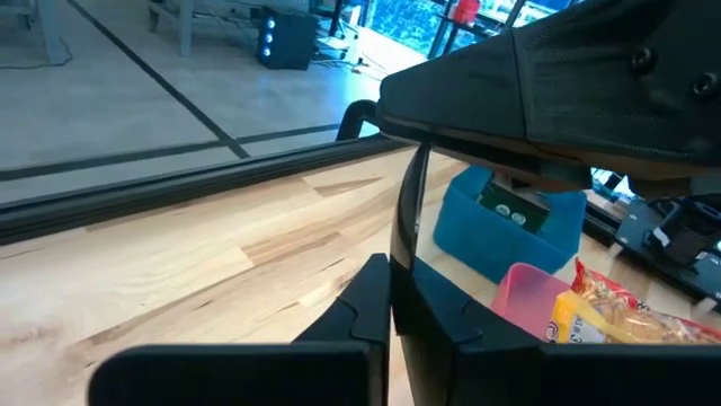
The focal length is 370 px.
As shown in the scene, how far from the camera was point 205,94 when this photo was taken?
252.8 cm

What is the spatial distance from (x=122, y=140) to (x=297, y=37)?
203.7cm

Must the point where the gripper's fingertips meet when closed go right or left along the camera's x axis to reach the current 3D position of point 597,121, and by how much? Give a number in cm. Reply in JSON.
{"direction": "right", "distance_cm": 4.6}

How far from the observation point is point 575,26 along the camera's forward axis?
0.292ft

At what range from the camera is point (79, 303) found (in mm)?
218

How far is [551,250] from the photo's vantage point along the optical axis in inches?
12.10

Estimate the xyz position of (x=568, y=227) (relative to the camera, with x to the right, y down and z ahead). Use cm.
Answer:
(21.4, 2.1, 37.9)

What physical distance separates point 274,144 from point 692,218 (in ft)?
6.711

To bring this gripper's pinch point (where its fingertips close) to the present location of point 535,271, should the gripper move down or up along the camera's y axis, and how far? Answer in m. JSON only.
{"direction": "down", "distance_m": 0.027}

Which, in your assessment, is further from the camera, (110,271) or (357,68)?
(357,68)

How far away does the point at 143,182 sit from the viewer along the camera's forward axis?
0.980 ft

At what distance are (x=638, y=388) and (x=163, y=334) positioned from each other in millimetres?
241

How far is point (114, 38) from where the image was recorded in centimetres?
287.8

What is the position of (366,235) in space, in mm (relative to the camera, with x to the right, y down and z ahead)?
(4, 28, 358)

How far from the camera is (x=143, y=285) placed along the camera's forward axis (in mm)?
241

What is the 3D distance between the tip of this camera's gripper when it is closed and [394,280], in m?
0.018

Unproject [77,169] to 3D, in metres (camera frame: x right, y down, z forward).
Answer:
(-1.228, -0.159, 1.553)

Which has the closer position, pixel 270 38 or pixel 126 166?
pixel 126 166

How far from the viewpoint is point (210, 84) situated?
2690 mm

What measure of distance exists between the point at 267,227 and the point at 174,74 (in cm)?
281.5

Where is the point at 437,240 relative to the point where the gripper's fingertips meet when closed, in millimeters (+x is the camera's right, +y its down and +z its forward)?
(67, 16, 267)

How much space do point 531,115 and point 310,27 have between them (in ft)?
12.082

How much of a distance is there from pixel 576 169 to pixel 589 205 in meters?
0.502

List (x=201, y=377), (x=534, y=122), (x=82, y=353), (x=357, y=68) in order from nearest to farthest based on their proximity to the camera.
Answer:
(x=201, y=377) < (x=534, y=122) < (x=82, y=353) < (x=357, y=68)

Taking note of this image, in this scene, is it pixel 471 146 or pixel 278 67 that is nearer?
pixel 471 146

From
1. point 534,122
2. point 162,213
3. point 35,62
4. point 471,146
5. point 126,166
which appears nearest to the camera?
point 534,122

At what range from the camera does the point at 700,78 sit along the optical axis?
0.080 metres
